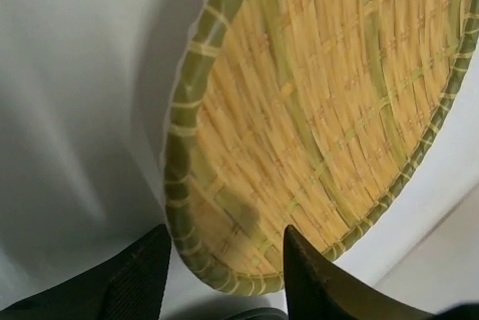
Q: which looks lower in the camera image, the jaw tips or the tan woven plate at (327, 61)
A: the jaw tips
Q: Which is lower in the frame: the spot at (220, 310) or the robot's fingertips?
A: the spot at (220, 310)
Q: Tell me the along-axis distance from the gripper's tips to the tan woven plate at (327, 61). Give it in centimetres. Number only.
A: 4.8
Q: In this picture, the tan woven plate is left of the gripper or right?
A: right
